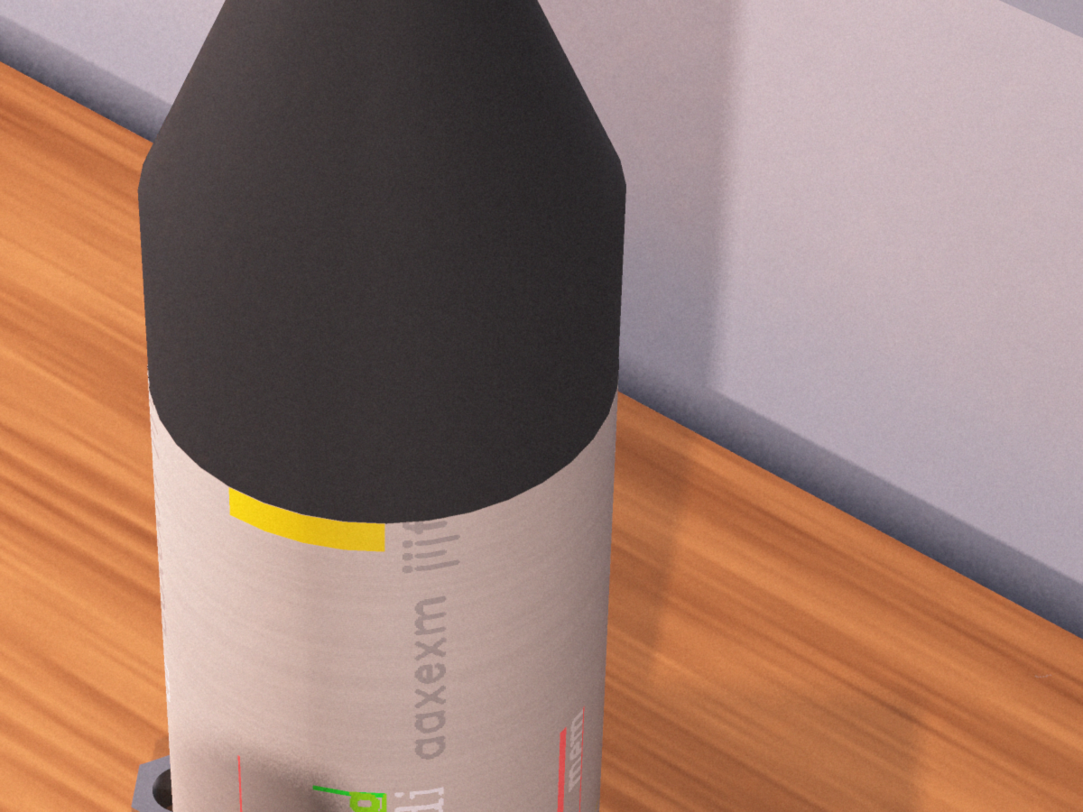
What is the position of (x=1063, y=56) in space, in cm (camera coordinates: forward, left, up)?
(78.6, -10.3, 6.9)

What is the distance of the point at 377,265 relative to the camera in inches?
23.15

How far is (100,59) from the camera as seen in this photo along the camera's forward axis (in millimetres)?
994

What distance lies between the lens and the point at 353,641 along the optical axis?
24.90 inches

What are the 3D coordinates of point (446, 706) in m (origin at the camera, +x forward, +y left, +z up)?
(0.644, 0.015, -0.049)

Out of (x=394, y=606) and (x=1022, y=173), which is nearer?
(x=394, y=606)

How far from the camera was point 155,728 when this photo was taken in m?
0.790

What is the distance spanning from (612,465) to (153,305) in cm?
8.2

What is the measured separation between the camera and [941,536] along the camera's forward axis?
34.79 inches

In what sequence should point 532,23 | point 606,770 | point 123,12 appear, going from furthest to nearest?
point 123,12
point 606,770
point 532,23

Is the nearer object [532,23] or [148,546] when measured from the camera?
[532,23]

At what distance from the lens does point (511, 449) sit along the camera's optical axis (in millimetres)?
614

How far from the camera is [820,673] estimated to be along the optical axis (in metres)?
0.805

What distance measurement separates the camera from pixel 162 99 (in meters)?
0.986

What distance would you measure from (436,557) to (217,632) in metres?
0.045

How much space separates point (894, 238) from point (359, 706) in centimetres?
24.2

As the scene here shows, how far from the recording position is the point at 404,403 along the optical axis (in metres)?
0.600

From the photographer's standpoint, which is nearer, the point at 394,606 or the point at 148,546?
the point at 394,606

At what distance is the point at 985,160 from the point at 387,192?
10.13 inches

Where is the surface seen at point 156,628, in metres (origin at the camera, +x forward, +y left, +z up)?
(0.811, 0.078, -0.045)

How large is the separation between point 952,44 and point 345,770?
0.761 feet

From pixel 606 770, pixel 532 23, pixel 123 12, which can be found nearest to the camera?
pixel 532 23

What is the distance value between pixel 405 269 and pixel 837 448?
12.44 inches
